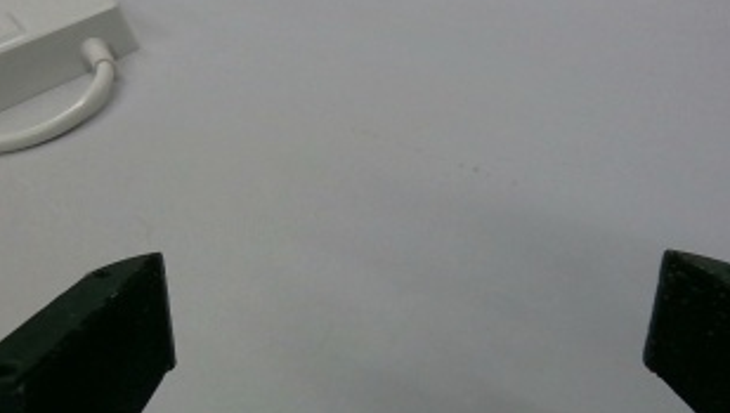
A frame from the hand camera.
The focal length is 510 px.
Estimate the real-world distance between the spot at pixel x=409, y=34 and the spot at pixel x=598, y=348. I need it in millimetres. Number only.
171
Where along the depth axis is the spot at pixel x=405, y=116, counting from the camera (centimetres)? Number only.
20.6
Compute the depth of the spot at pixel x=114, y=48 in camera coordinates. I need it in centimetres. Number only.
25.1
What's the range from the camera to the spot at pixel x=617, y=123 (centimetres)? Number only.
19.4
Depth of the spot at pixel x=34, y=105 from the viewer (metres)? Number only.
0.233
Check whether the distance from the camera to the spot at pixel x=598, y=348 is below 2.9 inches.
No
